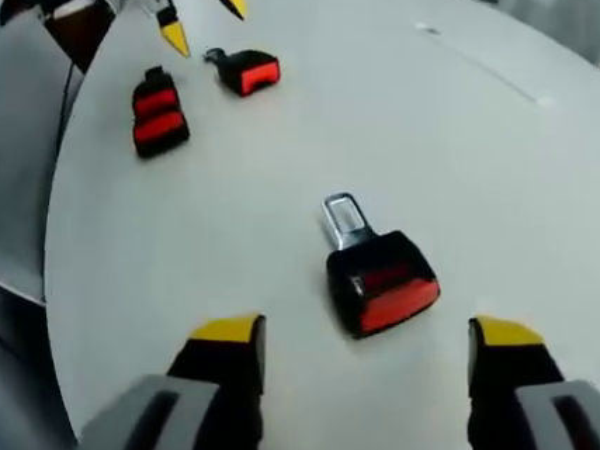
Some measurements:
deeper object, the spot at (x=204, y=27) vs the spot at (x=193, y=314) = spot at (x=204, y=27)
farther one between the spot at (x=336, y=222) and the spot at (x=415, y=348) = spot at (x=336, y=222)
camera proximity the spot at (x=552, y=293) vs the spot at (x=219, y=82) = spot at (x=552, y=293)
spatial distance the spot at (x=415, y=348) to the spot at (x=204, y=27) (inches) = 23.0
